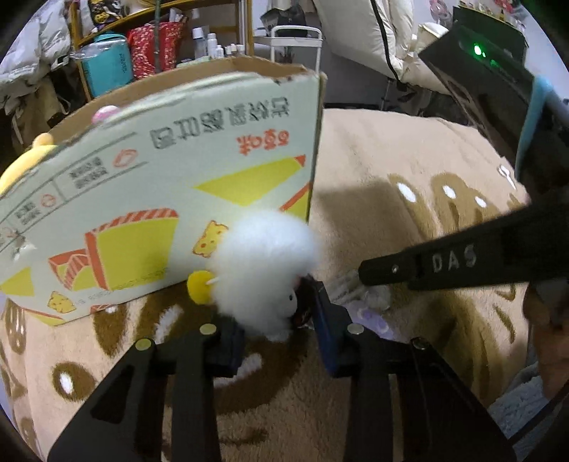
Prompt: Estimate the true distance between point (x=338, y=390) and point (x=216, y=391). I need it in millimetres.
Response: 72 mm

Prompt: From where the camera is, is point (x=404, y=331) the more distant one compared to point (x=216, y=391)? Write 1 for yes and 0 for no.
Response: 1

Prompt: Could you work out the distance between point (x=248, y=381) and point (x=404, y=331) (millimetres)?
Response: 108 mm

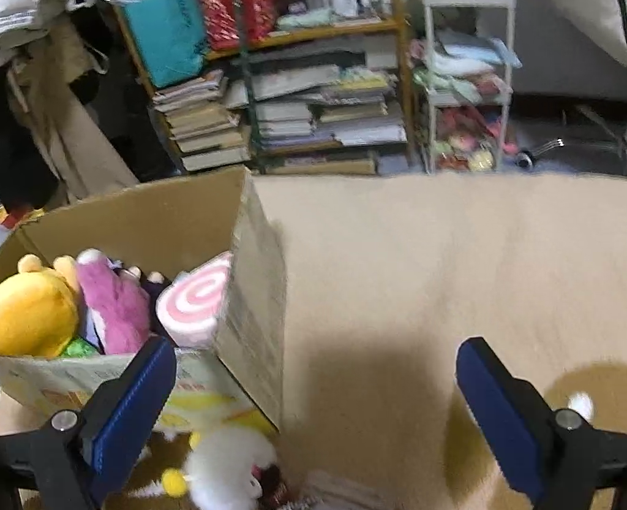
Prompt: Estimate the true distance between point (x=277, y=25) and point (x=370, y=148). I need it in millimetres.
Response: 431 mm

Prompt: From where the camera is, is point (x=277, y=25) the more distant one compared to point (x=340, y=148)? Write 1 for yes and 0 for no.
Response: 0

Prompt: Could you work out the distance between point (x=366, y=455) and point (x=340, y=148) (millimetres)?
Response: 924 mm

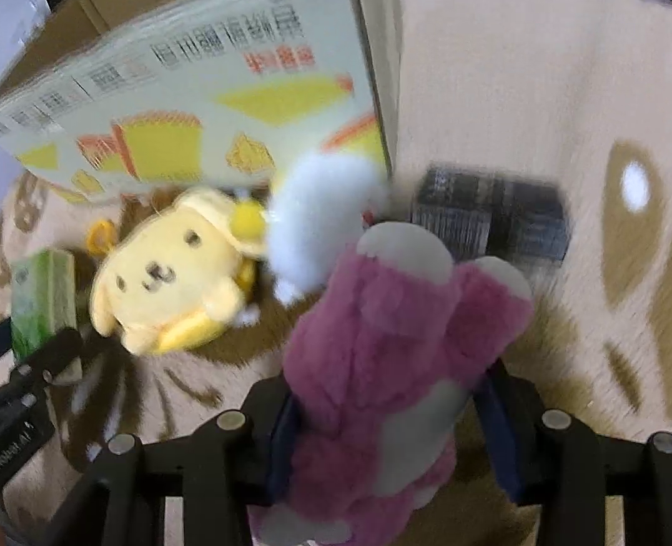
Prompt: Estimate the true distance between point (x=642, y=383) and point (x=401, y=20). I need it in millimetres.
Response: 259 mm

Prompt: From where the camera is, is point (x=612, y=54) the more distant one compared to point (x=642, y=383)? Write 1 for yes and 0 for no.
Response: 1

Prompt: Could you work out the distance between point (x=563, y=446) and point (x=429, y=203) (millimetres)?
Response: 113 mm

